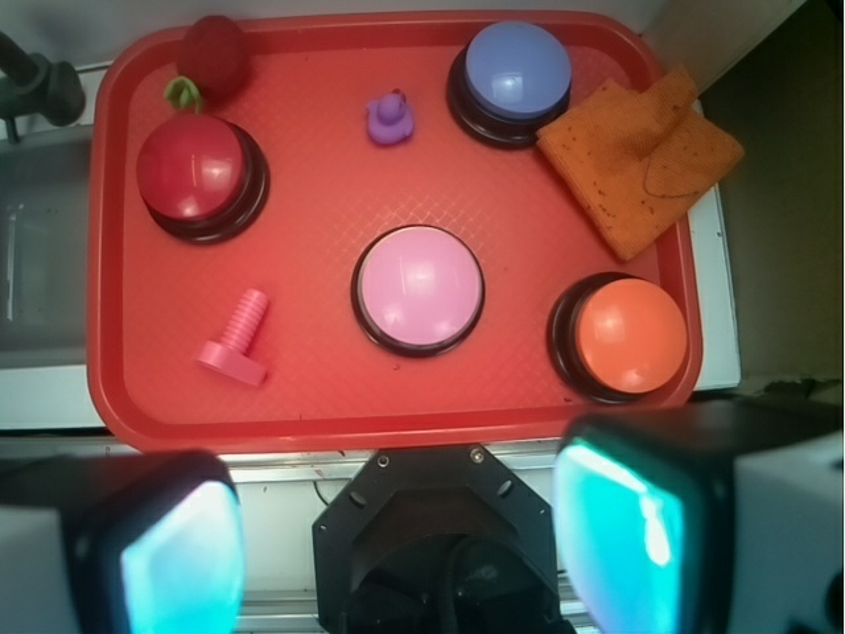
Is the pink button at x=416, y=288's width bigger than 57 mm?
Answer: yes
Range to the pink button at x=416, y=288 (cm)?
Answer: roughly 25.5 cm
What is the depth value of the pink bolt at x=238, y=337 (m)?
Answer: roughly 0.265 m
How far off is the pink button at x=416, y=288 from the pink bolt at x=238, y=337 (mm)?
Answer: roughly 113 mm
